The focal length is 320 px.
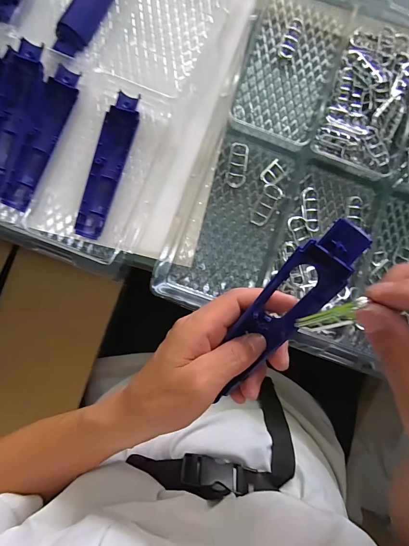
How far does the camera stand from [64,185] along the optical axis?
363mm

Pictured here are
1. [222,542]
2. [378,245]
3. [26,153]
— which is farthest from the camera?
[378,245]

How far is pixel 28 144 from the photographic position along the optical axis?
35.0 cm

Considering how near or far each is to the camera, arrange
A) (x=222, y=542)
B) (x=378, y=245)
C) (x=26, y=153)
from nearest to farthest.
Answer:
(x=222, y=542) → (x=26, y=153) → (x=378, y=245)

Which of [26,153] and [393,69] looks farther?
[393,69]

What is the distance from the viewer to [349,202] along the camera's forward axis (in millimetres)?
381

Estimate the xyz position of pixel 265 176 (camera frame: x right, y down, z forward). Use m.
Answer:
(0.073, -0.115, 0.376)

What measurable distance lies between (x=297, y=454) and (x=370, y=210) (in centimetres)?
29.0

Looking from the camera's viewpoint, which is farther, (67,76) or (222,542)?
(67,76)

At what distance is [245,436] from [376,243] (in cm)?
27.3

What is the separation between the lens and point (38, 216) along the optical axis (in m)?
0.359

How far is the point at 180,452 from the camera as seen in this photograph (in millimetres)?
322

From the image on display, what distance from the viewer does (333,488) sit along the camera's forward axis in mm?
366

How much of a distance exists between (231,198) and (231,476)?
0.293 meters

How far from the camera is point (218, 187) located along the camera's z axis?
1.224 feet

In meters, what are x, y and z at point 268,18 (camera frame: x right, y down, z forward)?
(0.080, -0.321, 0.398)

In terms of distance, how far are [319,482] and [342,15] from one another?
0.560 metres

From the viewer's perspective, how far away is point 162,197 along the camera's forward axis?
0.378 meters

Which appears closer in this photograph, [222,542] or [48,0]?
[222,542]

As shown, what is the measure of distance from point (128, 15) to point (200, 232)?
0.280 meters

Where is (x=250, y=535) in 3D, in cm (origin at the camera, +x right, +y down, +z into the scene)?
(3.7, 21.2, 25.5)

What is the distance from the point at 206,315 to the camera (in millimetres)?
236

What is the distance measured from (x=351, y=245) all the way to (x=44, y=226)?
31.9 centimetres
